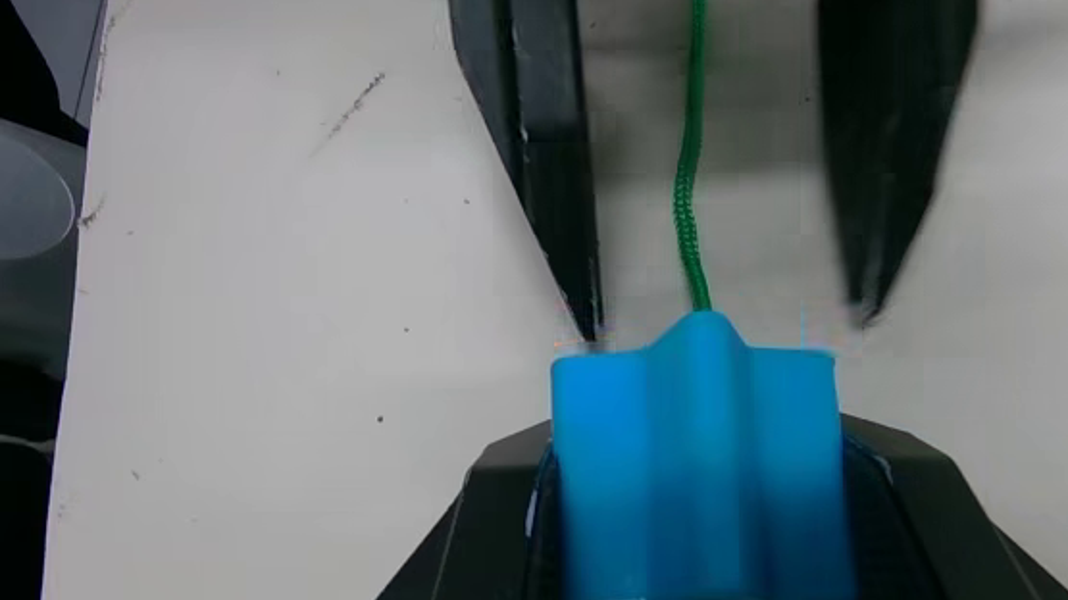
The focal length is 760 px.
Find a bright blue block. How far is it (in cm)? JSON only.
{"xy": [699, 441], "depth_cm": 7.4}
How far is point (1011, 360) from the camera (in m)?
0.110
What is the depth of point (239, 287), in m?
0.114
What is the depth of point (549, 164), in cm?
9.3
